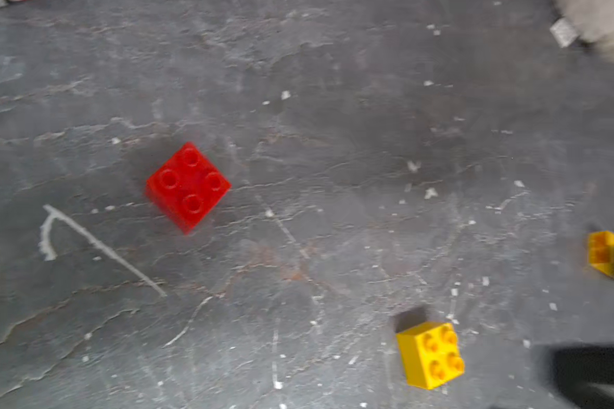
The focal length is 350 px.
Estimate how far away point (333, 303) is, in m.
0.22
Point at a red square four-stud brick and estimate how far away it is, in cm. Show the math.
Location: (189, 186)
Edges: (164, 164), (210, 210)
Apparent size = √((210 - 164)² + (210 - 164)²) = 65 px
True size ≈ 3.1 cm
Depth = focal length · true size / apparent size = 350 · 3.1 / 65 = 16.7 cm
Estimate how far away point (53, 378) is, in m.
0.16
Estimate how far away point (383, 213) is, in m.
0.25
